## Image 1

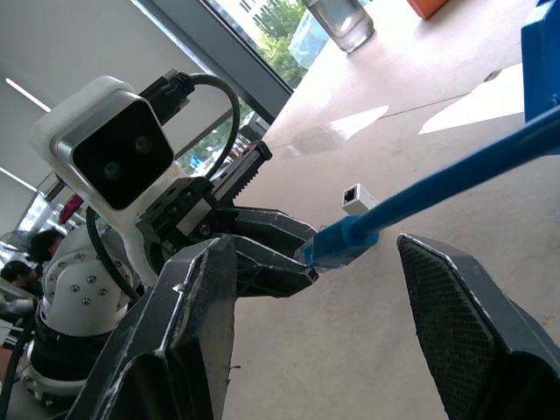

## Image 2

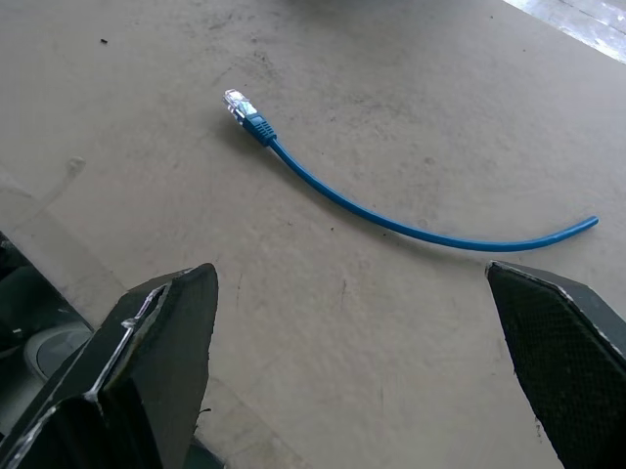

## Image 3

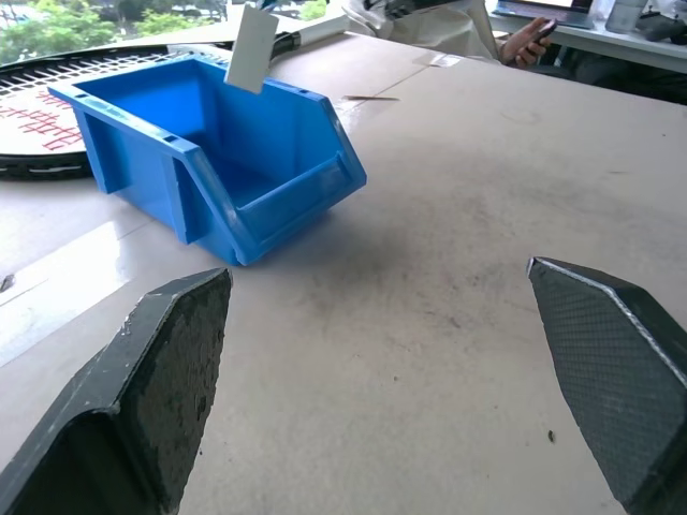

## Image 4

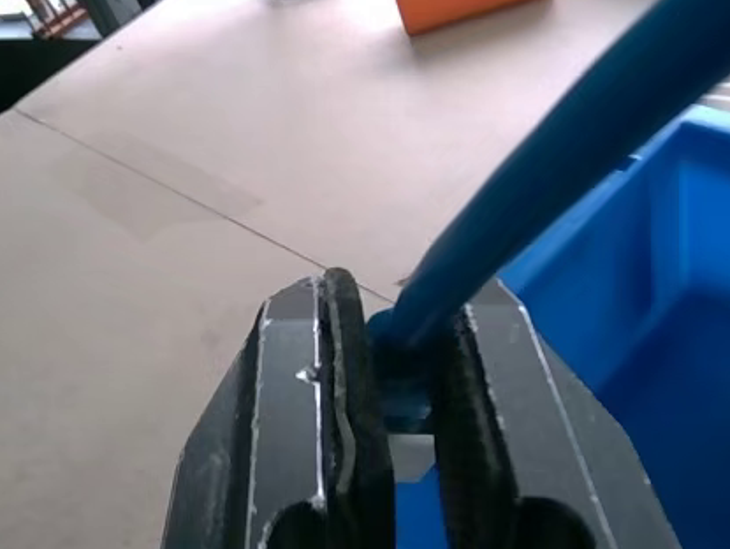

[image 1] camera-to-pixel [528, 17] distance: 18 centimetres
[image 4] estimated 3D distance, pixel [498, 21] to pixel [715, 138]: 27 centimetres
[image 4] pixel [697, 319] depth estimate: 27 centimetres
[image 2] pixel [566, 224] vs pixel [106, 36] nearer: Pixel [566, 224]
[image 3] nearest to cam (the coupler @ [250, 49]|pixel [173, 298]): Pixel [173, 298]
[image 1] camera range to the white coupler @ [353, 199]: 28 centimetres
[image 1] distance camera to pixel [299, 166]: 47 centimetres
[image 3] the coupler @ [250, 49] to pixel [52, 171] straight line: 16 centimetres
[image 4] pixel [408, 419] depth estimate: 9 centimetres
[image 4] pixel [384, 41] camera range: 51 centimetres
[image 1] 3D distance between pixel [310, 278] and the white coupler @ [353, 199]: 17 centimetres
